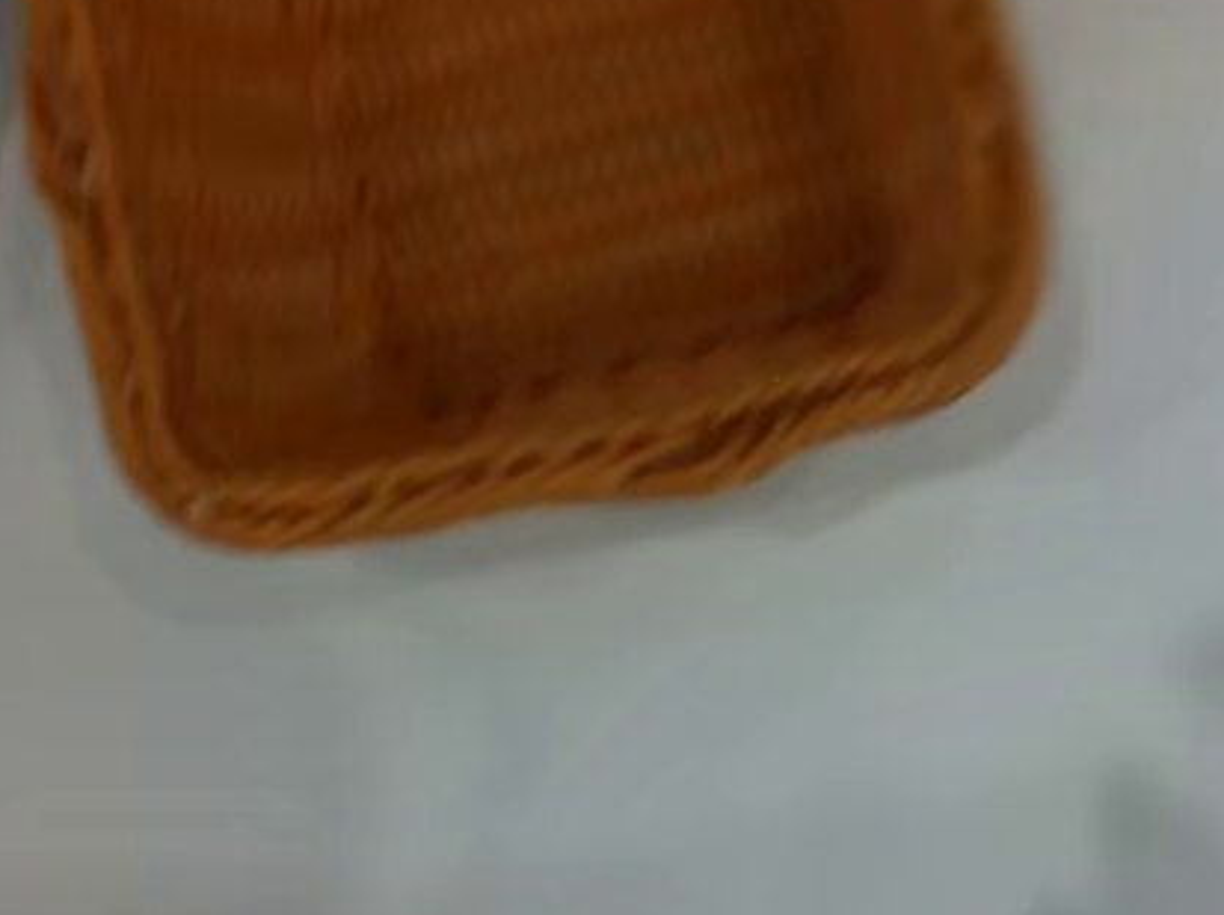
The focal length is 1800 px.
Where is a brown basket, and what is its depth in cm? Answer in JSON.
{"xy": [511, 205], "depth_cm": 46.0}
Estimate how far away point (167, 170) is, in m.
0.410
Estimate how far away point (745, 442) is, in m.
0.354
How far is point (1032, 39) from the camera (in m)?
0.435
